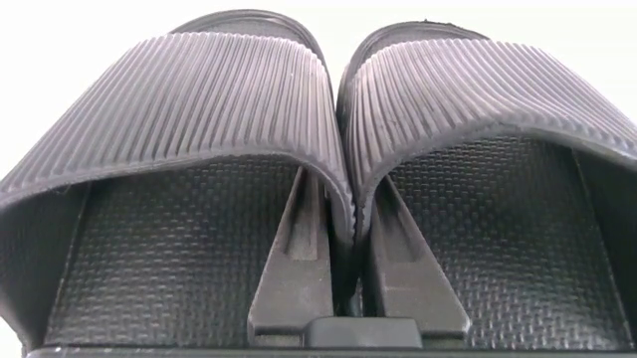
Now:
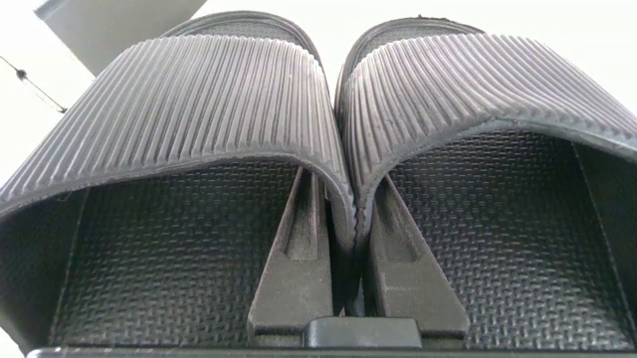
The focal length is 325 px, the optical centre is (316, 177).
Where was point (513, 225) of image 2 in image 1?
moved
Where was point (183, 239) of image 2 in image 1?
moved
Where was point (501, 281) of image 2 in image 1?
moved
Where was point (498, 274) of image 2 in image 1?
moved
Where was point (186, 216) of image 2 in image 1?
moved
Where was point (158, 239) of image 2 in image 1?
moved
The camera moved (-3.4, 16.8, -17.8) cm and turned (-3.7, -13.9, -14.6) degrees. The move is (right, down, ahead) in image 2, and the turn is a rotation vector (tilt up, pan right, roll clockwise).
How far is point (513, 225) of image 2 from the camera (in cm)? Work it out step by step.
Same point in image 1: it moved, so can't triangulate
Depth by eye: about 12.1 cm
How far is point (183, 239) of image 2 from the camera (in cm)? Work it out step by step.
Same point in image 1: it moved, so can't triangulate
Depth by eye: about 11.6 cm
